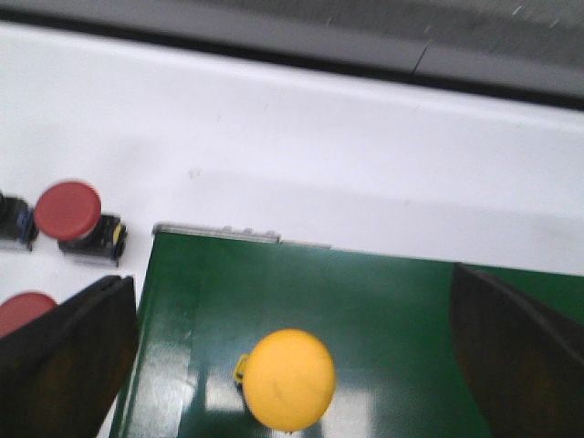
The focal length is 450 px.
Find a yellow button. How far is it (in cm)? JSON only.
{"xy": [288, 374], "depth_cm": 17.2}
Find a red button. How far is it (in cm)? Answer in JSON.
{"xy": [67, 210], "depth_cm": 26.6}
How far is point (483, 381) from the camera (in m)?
0.09
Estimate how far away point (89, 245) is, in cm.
29.5
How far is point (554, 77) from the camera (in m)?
0.40
